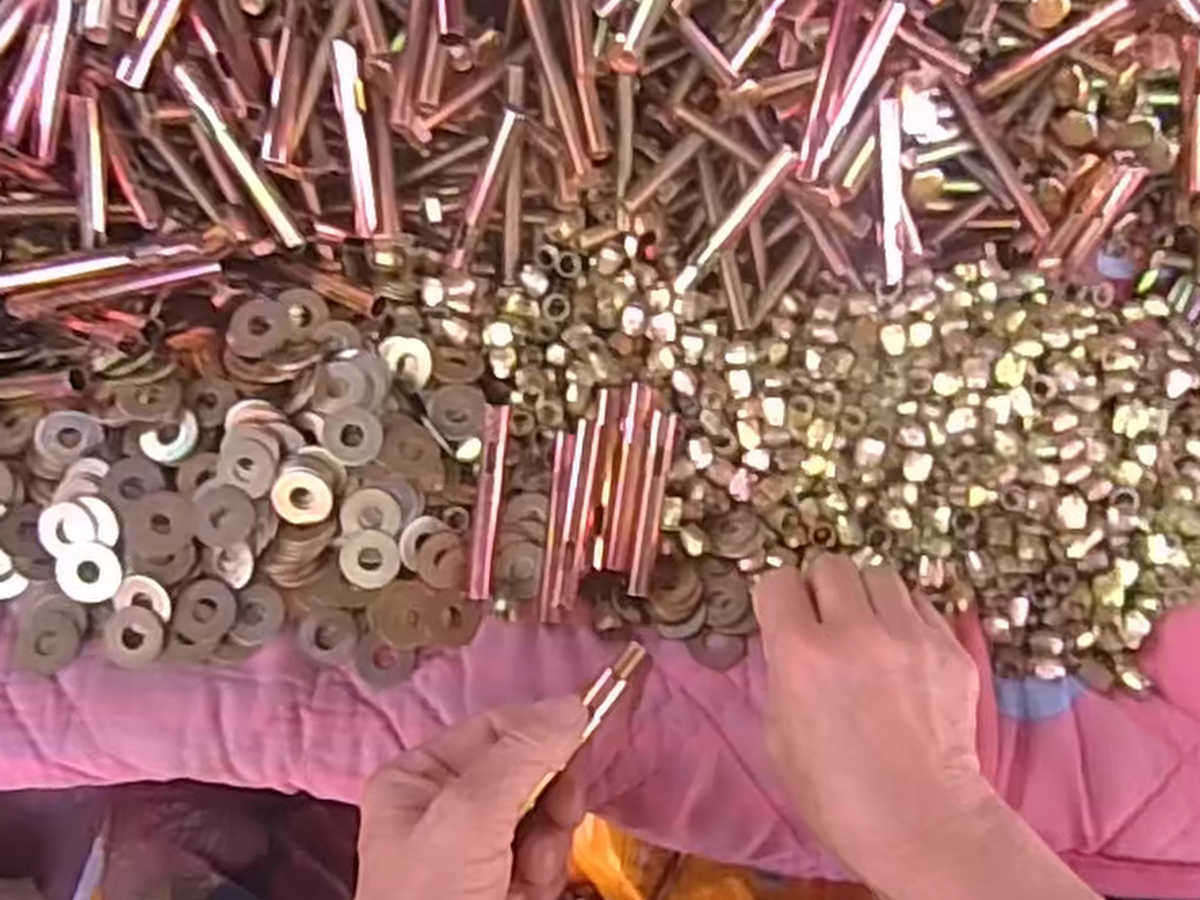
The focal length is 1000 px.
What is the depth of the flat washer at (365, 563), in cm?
42.5
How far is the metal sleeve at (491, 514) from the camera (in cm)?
43.7
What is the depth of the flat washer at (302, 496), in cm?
41.9
